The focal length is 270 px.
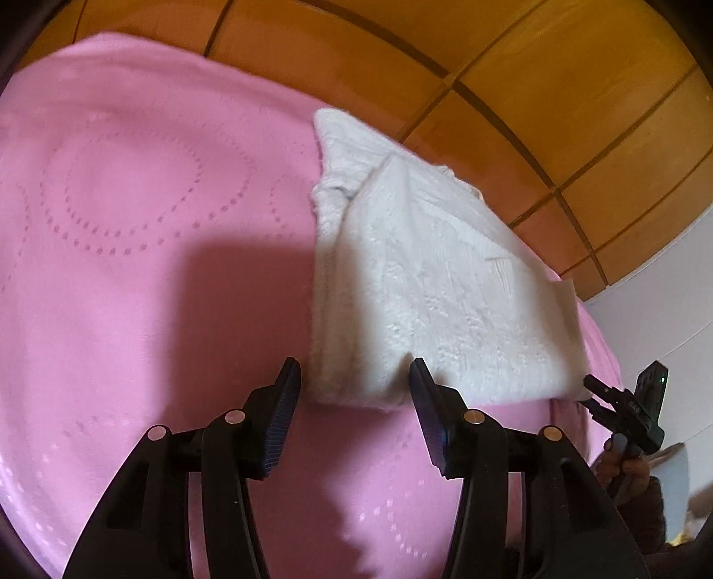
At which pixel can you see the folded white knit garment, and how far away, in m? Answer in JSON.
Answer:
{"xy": [428, 285], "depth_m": 0.186}

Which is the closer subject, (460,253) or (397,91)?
(460,253)

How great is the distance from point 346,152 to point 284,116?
9.3cm

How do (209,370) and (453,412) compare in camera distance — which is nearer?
(453,412)

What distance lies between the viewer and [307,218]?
18.6 cm

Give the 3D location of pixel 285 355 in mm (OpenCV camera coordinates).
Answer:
(-35, 32, 130)

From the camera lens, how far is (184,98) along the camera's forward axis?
17.9 centimetres

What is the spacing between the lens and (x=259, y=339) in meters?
0.13

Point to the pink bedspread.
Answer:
[134,267]

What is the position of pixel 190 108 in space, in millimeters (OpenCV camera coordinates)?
(-153, -169, 176)

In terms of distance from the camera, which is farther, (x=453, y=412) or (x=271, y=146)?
(x=271, y=146)

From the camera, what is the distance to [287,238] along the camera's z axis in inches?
6.60

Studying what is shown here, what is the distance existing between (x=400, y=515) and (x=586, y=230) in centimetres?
86.2

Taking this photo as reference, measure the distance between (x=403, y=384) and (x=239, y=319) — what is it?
0.286 feet

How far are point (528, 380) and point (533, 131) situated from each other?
0.48 m

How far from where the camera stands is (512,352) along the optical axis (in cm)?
20.5

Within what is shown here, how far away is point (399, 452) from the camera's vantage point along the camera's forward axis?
5.34 inches

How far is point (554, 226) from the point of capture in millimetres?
588

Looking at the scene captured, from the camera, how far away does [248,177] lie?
173 mm
